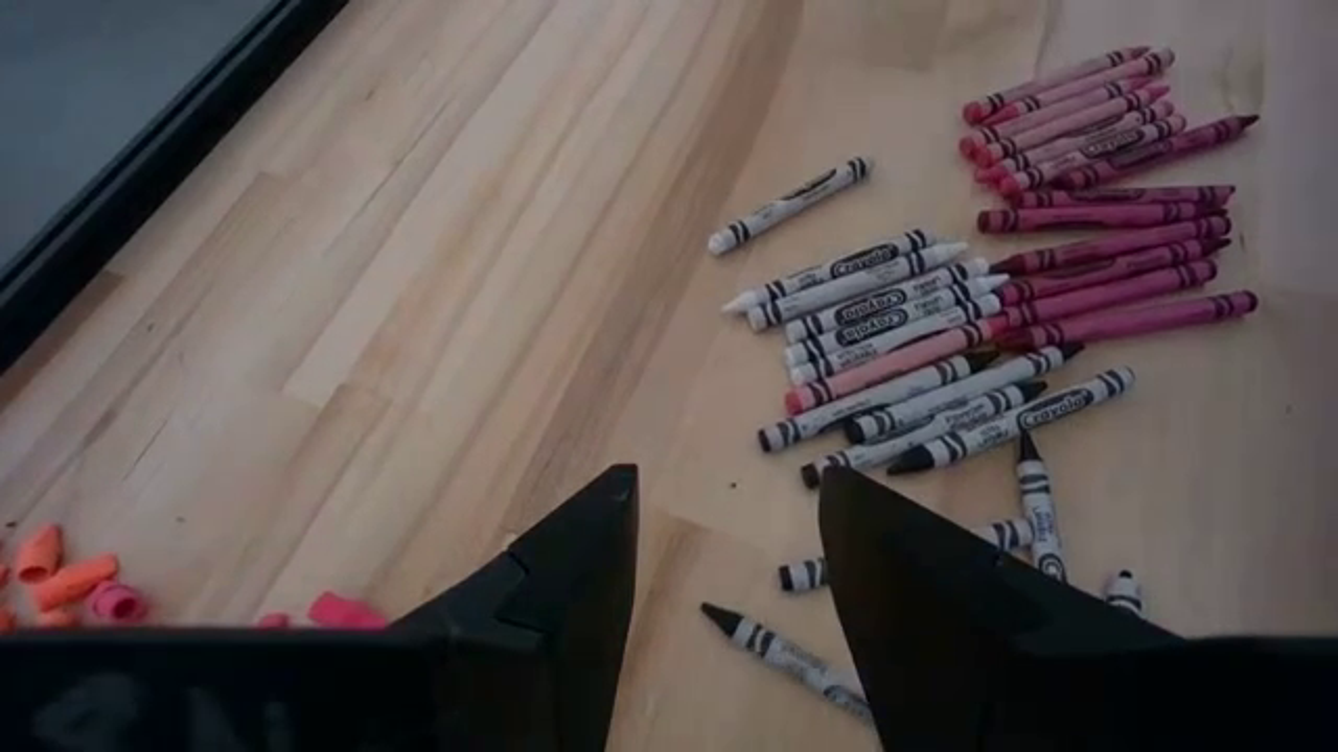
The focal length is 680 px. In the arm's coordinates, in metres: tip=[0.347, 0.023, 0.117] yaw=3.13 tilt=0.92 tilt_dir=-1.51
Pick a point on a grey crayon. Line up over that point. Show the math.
Grey crayon: pixel (749, 636)
Where the gripper would land: (741, 647)
Error right in the picture ≈ 0.003 m
Error up in the picture ≈ 0.003 m
Picture right, in the arm's axes = (cos(yaw), sin(yaw)) = (cos(3.13), sin(3.13)) = (-1.000, 0.012)
Picture up, in the arm's axes = (-sin(yaw), cos(yaw)) = (-0.012, -1.000)
Move = error right · picture right + error up · picture up = 0.003 · (-1.000, 0.012) + 0.003 · (-0.012, -1.000) = (-0.003, -0.003) m
Goal = tip + move = (0.347, 0.023) + (-0.003, -0.003) = (0.344, 0.020) m
Distance to move = √((-0.003)² + (-0.003)²) = 0.004 m
Lined up before moving (within 0.02 m)? 0.004 < 0.02, so yes
